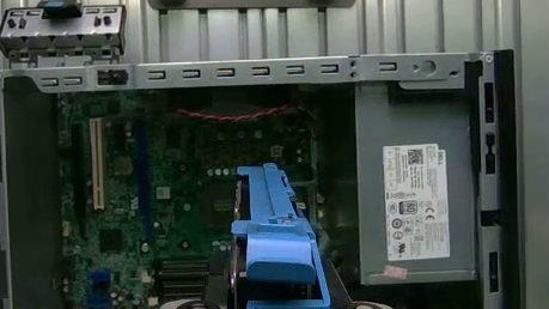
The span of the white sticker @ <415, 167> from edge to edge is 4 cm.
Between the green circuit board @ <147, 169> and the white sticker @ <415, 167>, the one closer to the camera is the white sticker.
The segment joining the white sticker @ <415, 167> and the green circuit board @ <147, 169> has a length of 25 cm.
